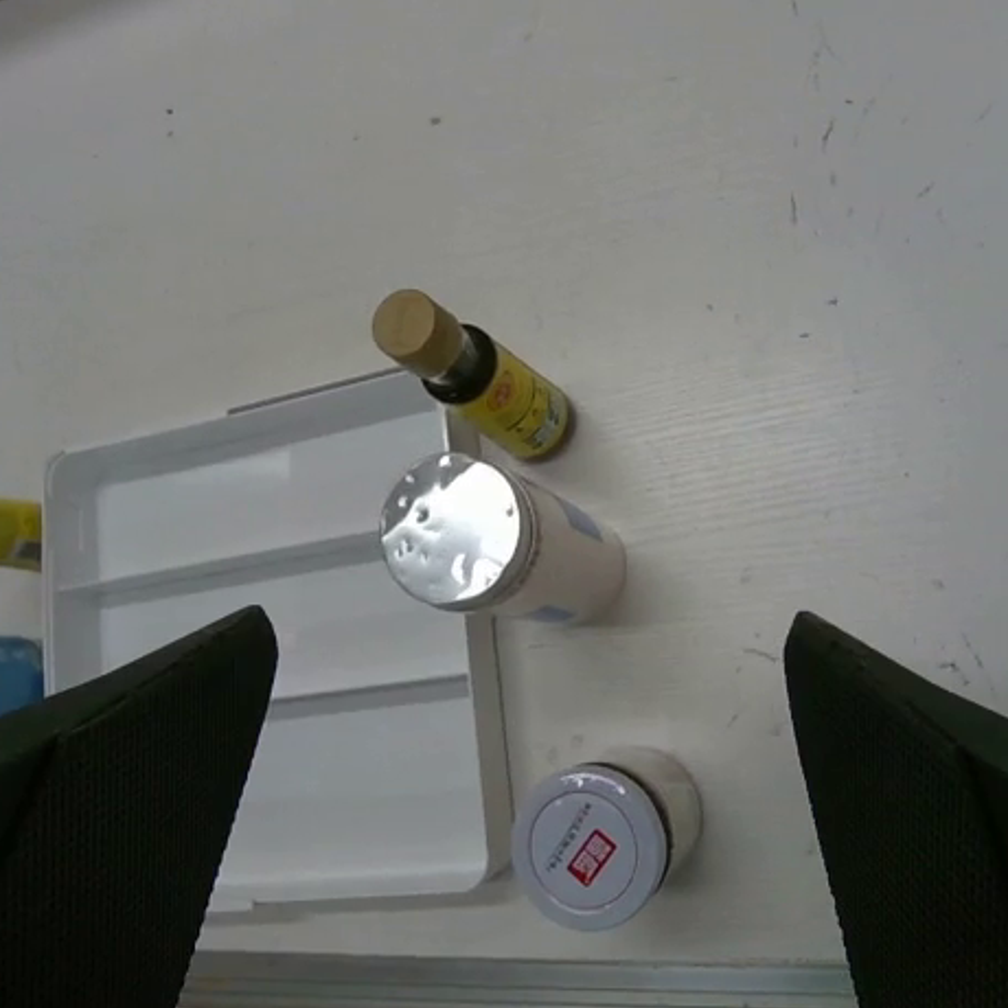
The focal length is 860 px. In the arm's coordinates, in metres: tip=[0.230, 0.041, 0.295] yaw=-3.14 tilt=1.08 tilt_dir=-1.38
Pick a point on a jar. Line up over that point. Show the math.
Jar: at (603, 833)
Going straight down, the gripper lands at: (740, 655)
Gap right in the image ≈ -0.042 m
Gap up in the image ≈ -0.071 m
Image right, in the arm's axes = (cos(yaw), sin(yaw)) = (cos(-3.14), sin(-3.14)) = (-1.000, -0.002)
Image up, in the arm's axes = (-sin(yaw), cos(yaw)) = (0.002, -1.000)
Move = gap right × image right + gap up × image up = -0.042 × (-1.000, -0.002) + (-0.071) × (0.002, -1.000) = (0.042, 0.071) m
Goal = tip + move = (0.230, 0.041) + (0.042, 0.071) = (0.272, 0.112) m
Distance to move = √(0.042² + 0.071²) = 0.082 m
Lined up before moving (within 0.02 m)? 0.082 ≥ 0.02, so no
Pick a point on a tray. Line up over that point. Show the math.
Tray: at (375, 796)
Going straight down, the gripper lands at: (740, 655)
Gap right in the image ≈ -0.196 m
Gap up in the image ≈ -0.077 m
Image right, in the arm's axes = (cos(yaw), sin(yaw)) = (cos(-3.14), sin(-3.14)) = (-1.000, -0.002)
Image up, in the arm's axes = (-sin(yaw), cos(yaw)) = (0.002, -1.000)
Move = gap right × image right + gap up × image up = -0.196 × (-1.000, -0.002) + (-0.077) × (0.002, -1.000) = (0.196, 0.077) m
Goal = tip + move = (0.230, 0.041) + (0.196, 0.077) = (0.426, 0.118) m
Distance to move = √(0.196² + 0.077²) = 0.211 m
Lined up before moving (within 0.02 m)? 0.211 ≥ 0.02, so no
